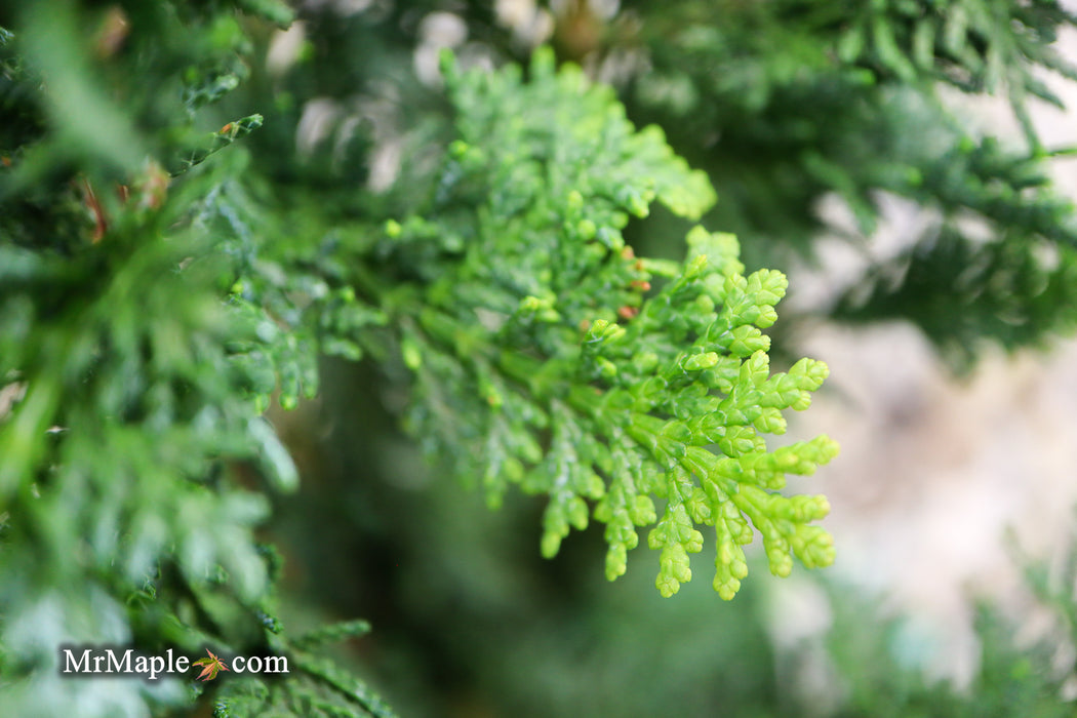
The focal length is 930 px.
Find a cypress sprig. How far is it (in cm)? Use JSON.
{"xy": [598, 335], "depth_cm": 8.0}
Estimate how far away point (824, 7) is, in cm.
10.5
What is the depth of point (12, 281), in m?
0.07
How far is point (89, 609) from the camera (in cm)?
6.4
